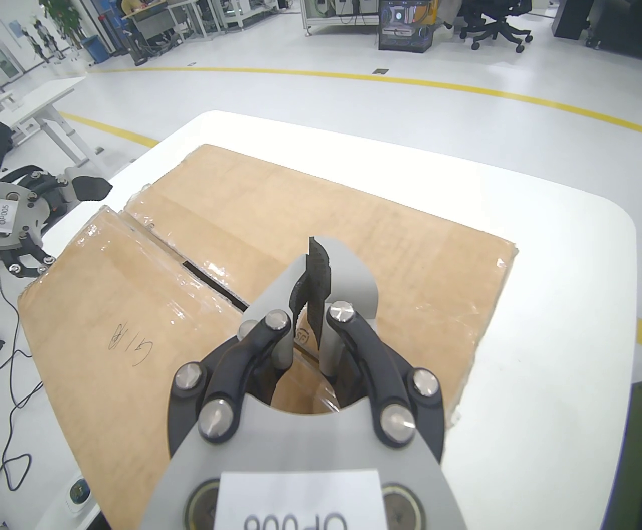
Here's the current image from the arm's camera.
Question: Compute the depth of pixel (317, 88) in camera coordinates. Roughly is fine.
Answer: ~2052 millimetres.

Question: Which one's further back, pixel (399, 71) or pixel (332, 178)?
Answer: Pixel (399, 71).

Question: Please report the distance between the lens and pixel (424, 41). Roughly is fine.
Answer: ~2111 millimetres.

